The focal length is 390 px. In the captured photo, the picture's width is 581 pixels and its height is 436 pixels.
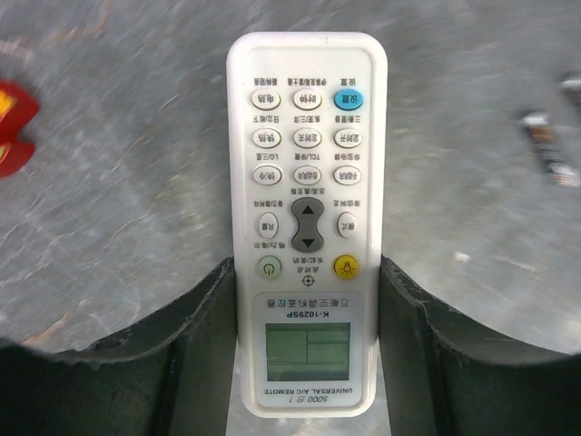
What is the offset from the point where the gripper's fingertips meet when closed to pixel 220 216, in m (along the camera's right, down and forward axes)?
(-0.040, -0.020, 0.038)

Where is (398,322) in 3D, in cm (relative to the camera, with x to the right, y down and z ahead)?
(3.1, 3.0, 11.0)

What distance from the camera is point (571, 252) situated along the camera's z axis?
0.203 metres

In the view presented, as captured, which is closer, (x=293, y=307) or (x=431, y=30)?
(x=293, y=307)

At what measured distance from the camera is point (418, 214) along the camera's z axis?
19.3cm

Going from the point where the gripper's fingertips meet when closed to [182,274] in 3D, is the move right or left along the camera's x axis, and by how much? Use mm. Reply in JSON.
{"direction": "left", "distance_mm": 59}

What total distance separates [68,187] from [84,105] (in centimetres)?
3.7

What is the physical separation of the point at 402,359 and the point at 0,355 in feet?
0.300

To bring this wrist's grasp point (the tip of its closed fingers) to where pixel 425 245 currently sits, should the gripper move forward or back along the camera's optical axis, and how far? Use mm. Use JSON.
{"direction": "forward", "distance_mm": 47}

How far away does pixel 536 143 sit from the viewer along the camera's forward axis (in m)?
0.190

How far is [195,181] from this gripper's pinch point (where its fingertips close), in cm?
7.1

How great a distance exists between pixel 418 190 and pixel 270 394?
117 millimetres

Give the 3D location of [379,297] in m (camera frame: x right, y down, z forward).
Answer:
(0.031, 0.028, 0.135)

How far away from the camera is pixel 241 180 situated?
4.85 inches

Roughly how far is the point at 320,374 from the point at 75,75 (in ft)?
0.517

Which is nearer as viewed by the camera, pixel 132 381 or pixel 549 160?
pixel 132 381

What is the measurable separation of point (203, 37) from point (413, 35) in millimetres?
95

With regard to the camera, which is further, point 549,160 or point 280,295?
point 549,160

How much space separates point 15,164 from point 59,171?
16 mm

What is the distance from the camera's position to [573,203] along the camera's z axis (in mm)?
198

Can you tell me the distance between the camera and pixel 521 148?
0.191 meters

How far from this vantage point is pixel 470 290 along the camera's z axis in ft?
0.666

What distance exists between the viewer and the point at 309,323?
13.2cm

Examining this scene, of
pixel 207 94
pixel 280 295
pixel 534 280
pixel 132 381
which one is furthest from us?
pixel 534 280

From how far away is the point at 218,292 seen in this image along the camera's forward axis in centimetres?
11.1

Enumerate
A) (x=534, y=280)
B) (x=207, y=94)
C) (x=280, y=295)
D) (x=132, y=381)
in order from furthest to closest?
(x=534, y=280) → (x=207, y=94) → (x=280, y=295) → (x=132, y=381)

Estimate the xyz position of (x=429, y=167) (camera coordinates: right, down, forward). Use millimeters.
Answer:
(69, -25, 189)
